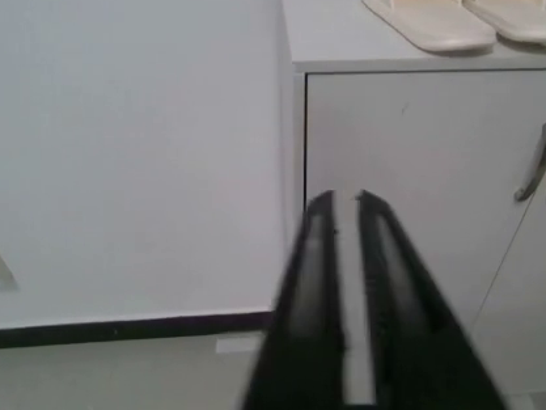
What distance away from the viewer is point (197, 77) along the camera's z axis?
52.3 centimetres

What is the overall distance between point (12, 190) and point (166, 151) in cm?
21.9

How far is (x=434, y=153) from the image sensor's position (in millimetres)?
325

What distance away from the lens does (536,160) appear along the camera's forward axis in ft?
1.089

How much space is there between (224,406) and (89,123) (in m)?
0.501

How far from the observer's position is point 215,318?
0.790 m

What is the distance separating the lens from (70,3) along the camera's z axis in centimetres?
47.1

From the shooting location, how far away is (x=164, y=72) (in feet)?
1.701

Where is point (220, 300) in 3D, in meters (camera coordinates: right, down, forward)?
(-0.092, 0.171, 0.766)

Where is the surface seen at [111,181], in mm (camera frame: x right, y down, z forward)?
(-218, -32, 603)

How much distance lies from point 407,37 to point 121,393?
72.7cm

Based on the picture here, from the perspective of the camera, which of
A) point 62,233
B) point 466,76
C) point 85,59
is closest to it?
point 466,76

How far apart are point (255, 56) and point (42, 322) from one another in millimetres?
604

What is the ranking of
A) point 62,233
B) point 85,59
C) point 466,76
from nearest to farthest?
point 466,76 < point 85,59 < point 62,233

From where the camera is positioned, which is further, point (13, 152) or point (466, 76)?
point (13, 152)

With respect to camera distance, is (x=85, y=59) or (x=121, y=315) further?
(x=121, y=315)

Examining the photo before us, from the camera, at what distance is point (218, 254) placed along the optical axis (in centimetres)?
69.6

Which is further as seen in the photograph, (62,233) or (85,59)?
(62,233)

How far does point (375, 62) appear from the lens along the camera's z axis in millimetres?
275

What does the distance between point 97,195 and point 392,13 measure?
46.6cm

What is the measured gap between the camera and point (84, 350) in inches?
31.53

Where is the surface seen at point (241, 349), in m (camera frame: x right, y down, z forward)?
(-0.058, 0.268, 0.792)

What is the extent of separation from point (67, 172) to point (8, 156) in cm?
6.9
